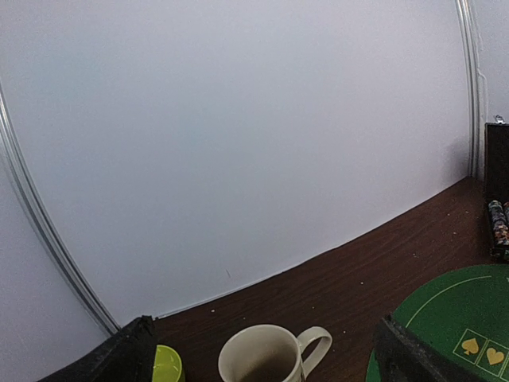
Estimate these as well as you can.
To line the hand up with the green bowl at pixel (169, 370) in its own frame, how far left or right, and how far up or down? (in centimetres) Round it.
To center the green bowl at pixel (169, 370) on the tool axis, the gripper moves 16 centimeters to the left and 34 centimeters down.

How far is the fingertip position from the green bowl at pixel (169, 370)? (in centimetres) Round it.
The fingertips are 40 centimeters from the green bowl.

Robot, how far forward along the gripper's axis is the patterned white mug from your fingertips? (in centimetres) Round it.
It's 13 centimeters.

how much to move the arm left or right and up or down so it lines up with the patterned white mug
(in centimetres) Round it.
0 centimeters to the left and 22 centimeters down to line up with the patterned white mug.

